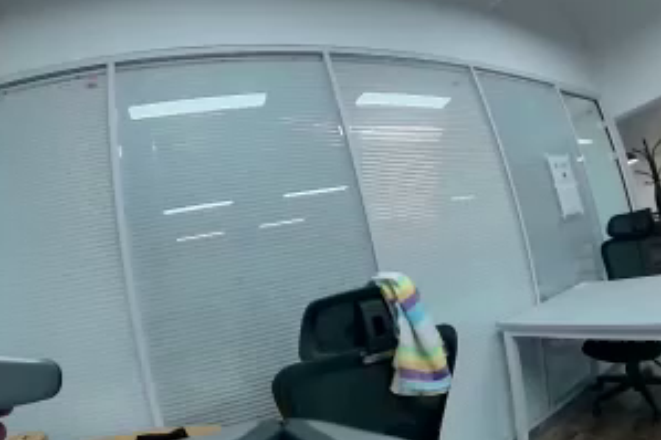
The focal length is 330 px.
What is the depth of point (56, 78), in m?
1.25
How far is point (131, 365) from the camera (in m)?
1.20
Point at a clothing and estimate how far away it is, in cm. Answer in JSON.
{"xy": [416, 332], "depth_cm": 69.1}
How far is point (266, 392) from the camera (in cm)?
130.5
